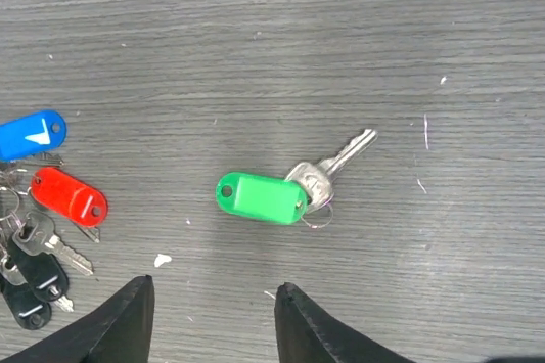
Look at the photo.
Give me the fingertip distance to the loose green-tagged key located at column 264, row 198. [millimetres] Roughly 90 mm.
Sideways move to line up with the attached keys located at column 49, row 264, please. [millimetres] Looks like 99 mm left.
How far forward is the attached keys located at column 49, row 264, measured from the fingertips along where the gripper points, in millimetres? 75 mm along the approach axis.
